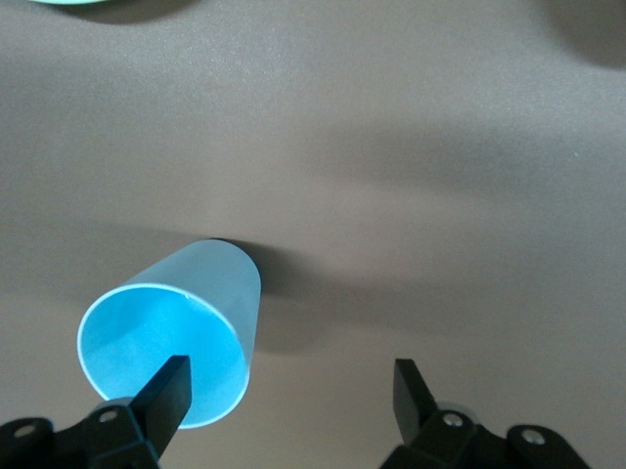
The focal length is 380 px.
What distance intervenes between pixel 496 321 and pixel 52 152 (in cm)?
29.2

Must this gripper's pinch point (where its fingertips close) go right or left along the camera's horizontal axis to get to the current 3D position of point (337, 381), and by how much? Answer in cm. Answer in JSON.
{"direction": "right", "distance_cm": 2.6}

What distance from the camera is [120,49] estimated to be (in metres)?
0.199

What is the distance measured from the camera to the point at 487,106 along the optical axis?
201 mm

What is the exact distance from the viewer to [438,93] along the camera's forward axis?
0.200 metres

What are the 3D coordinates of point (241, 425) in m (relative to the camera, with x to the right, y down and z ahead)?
(-0.057, 0.142, 0.285)

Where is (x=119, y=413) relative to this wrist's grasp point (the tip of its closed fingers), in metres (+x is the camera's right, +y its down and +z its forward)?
(-0.046, -0.011, -0.055)

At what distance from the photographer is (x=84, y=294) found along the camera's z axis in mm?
253

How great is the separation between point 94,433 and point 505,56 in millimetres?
232

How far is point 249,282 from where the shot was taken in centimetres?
20.9

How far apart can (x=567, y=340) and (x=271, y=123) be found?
234mm

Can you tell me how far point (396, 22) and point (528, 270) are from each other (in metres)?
0.162

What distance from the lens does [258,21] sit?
0.192m

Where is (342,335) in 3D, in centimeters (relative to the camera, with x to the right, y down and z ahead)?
(1.8, 6.5, 25.4)

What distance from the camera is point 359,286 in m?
0.240

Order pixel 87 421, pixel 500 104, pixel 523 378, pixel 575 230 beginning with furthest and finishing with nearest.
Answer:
pixel 523 378 → pixel 575 230 → pixel 500 104 → pixel 87 421

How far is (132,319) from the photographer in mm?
205

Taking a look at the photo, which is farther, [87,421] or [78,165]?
[78,165]

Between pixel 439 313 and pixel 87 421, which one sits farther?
pixel 439 313

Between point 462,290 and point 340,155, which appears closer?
point 340,155

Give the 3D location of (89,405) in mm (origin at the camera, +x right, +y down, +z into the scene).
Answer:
(-173, 128, 287)

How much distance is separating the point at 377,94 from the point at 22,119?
20.1 cm

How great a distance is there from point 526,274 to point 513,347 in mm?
54

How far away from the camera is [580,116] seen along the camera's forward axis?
0.200m

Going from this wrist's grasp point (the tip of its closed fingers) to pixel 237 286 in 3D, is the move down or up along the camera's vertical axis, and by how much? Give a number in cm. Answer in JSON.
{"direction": "up", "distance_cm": 3.8}

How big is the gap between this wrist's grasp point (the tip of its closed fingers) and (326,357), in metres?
0.099

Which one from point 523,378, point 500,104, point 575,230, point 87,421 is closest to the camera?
point 87,421
